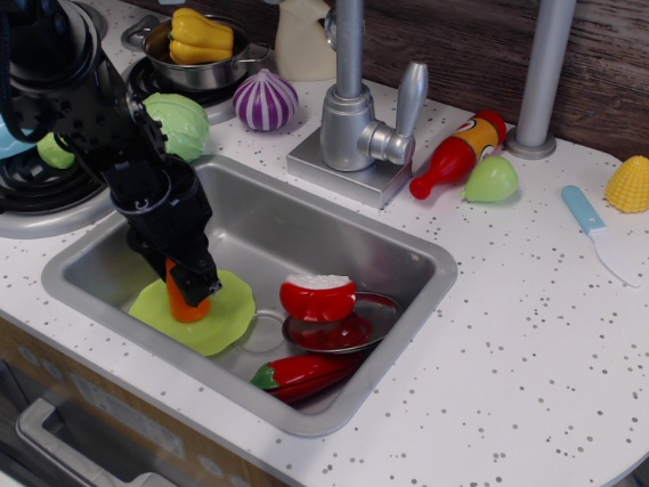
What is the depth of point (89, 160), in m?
0.421
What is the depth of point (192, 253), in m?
0.474
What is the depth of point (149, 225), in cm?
45.5
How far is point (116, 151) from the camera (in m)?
0.424
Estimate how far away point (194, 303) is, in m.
0.512
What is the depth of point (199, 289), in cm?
49.8
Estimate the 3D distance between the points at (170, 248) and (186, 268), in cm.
1.8
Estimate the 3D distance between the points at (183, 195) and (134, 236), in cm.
6.9
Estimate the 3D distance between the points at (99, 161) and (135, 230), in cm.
9.6
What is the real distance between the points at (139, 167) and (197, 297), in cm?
12.7
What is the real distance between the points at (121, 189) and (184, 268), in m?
0.076
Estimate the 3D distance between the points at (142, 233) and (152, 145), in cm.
9.0
